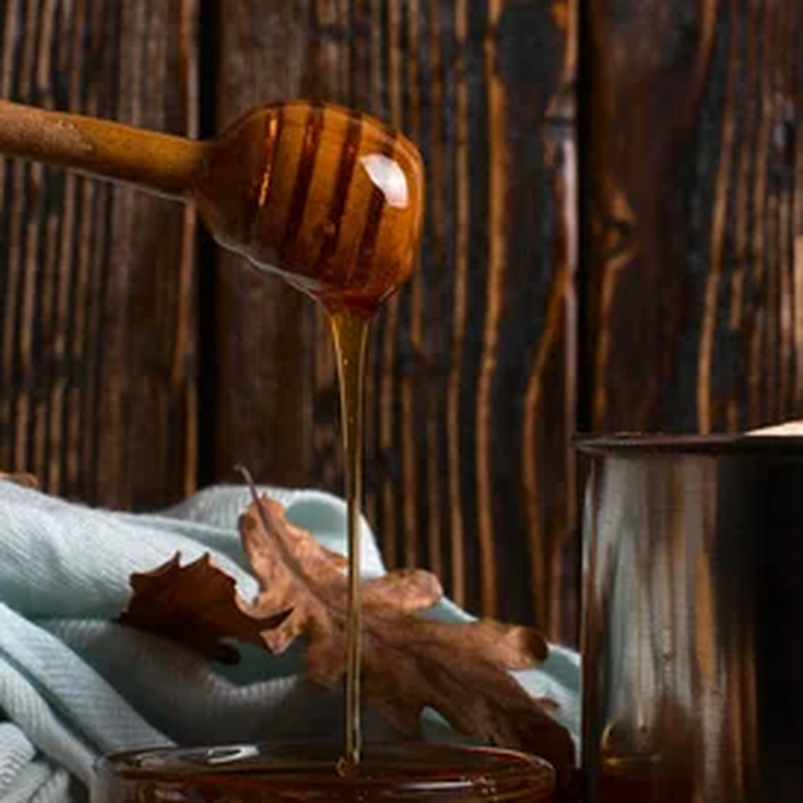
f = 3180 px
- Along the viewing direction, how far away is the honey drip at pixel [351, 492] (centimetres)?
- The camera is 59.0 cm from the honey drip at pixel [351, 492].
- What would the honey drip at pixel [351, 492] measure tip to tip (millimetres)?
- 87 mm, roughly.
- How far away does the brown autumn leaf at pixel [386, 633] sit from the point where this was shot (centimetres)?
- Around 64.6 cm.
